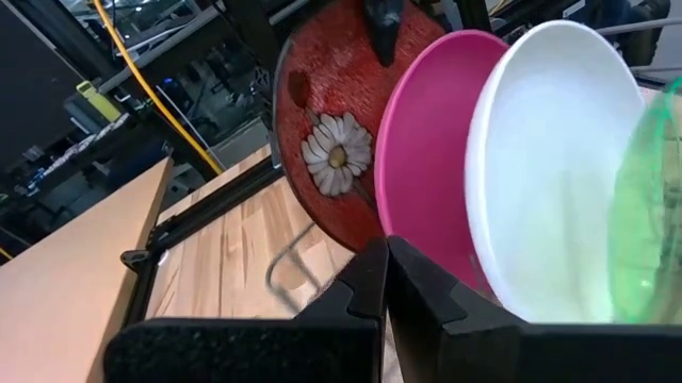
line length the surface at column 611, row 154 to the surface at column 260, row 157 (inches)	25.2
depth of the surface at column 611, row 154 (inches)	8.7
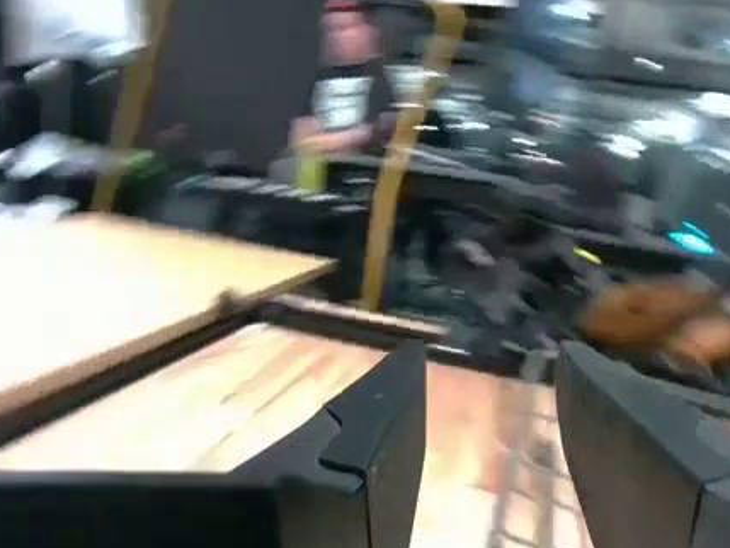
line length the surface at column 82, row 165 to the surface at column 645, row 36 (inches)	114.7
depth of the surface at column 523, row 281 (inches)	24.9
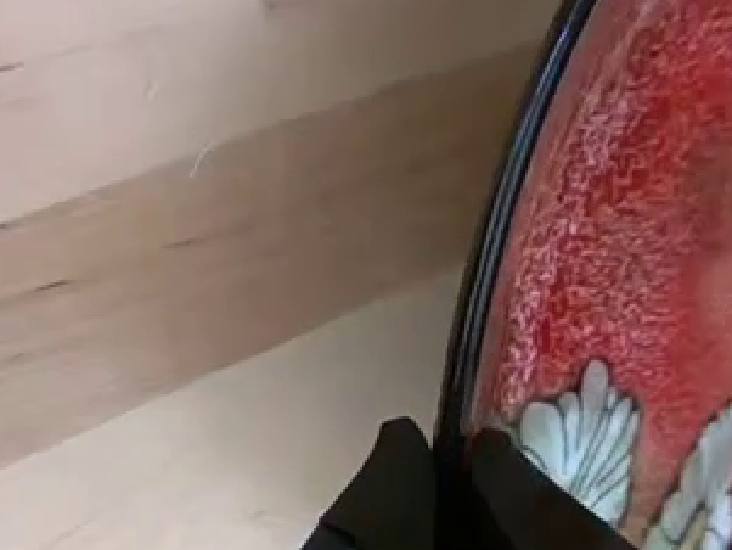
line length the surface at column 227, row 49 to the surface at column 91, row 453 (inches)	3.5
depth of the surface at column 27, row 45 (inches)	5.7
